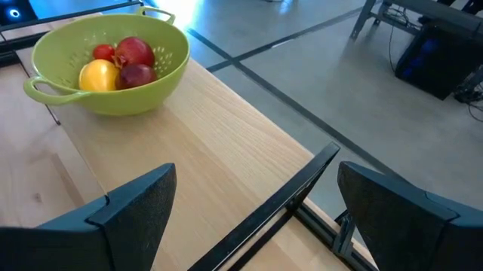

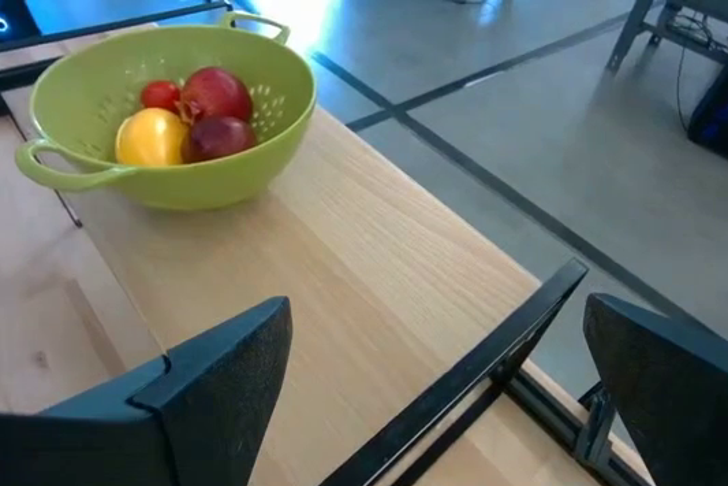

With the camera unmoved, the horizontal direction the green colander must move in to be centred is right.
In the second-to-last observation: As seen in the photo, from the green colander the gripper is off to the right.
